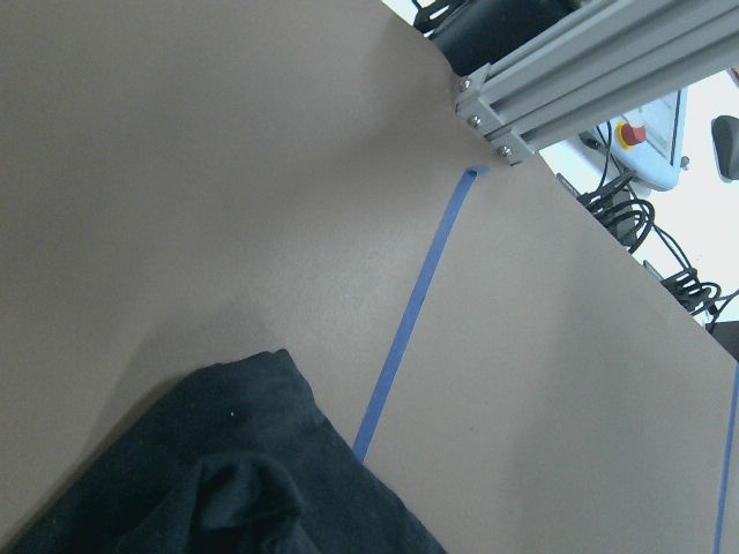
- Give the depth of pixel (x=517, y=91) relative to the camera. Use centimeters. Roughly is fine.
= 34
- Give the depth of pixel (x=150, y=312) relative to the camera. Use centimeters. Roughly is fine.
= 25
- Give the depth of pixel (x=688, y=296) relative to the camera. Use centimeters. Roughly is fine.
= 63
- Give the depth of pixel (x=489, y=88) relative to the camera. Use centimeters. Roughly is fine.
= 35
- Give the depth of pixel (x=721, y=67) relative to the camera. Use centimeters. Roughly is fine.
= 27
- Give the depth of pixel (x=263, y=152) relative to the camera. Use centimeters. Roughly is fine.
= 29
